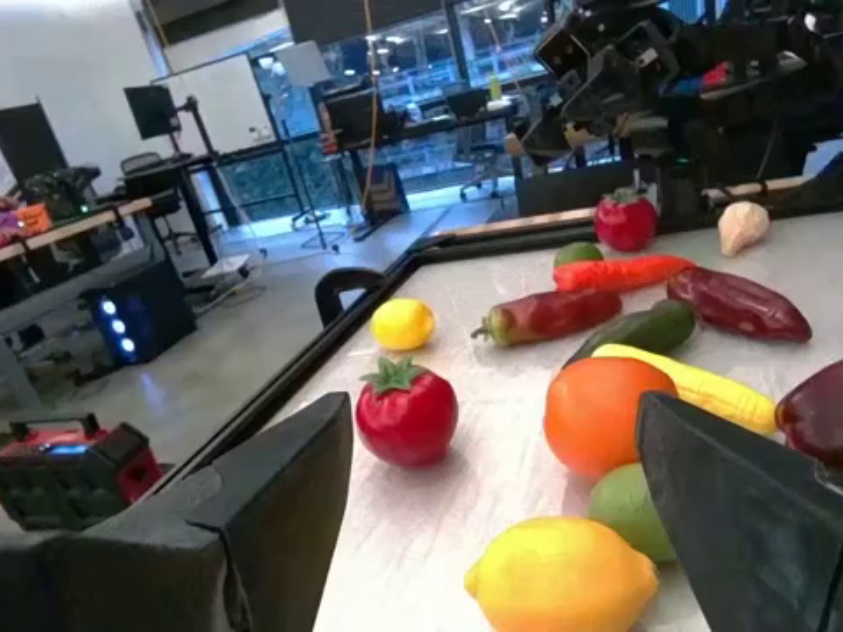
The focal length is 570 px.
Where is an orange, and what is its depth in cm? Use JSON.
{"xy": [598, 387], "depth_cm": 29.8}
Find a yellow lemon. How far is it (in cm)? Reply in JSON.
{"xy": [559, 580], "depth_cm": 22.3}
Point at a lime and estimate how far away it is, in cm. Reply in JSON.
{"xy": [582, 251], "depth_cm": 61.9}
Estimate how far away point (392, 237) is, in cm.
443.8
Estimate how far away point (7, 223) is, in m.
2.960
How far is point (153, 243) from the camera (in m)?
3.598
